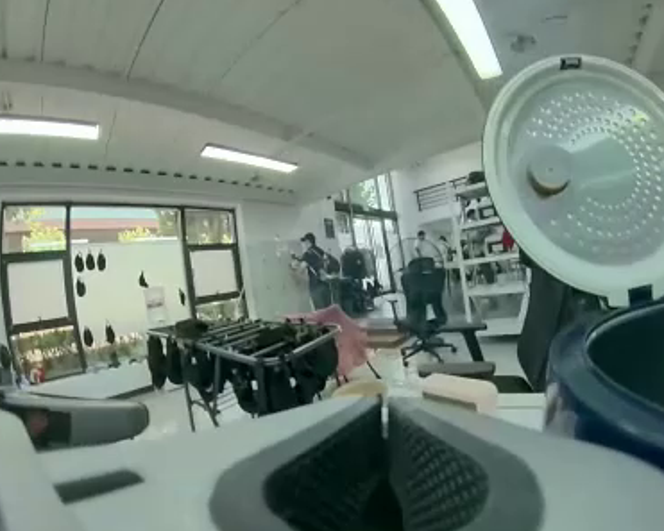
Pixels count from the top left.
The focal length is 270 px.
**Find the difference in distance from the camera, pixel (349, 210) versus pixel (197, 183).**
1.45 metres

**How much extra depth does pixel (287, 240) have over pixel (518, 99)?**
4.40 metres

**farther from camera: pixel (256, 70) or pixel (550, 272)?**
pixel (256, 70)

**does pixel (376, 365) exceed 1.8 metres in distance from the camera**
yes

**how far is pixel (550, 272) from pixel (197, 183) in real life**
4.58 metres

